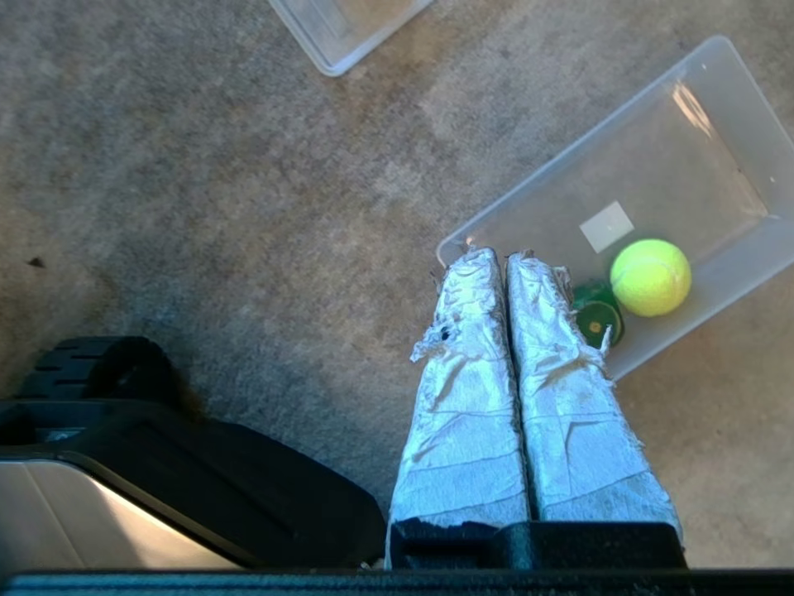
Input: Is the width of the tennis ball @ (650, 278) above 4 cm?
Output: yes
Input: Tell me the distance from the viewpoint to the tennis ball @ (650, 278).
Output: That's 43.5 cm.
